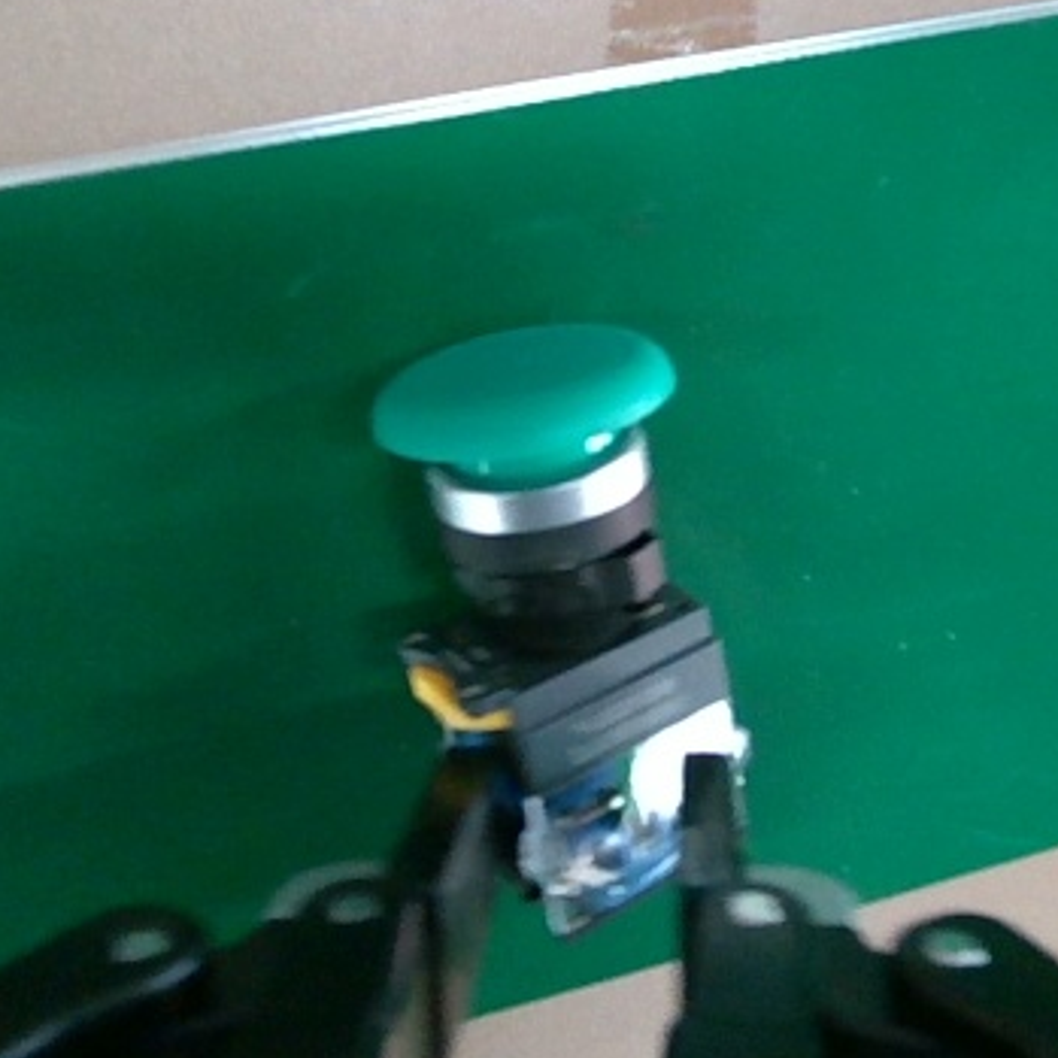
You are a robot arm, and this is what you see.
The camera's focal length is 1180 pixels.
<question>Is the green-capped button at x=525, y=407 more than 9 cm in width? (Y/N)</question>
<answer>N</answer>
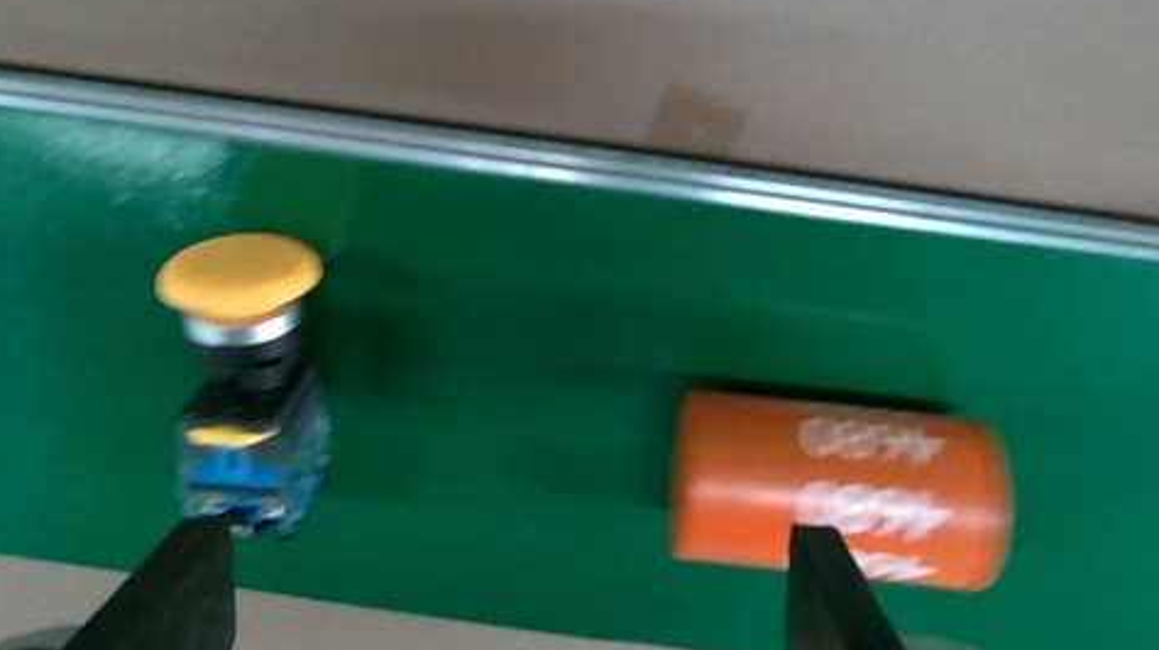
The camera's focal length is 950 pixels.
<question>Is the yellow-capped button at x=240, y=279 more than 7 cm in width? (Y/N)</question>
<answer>N</answer>
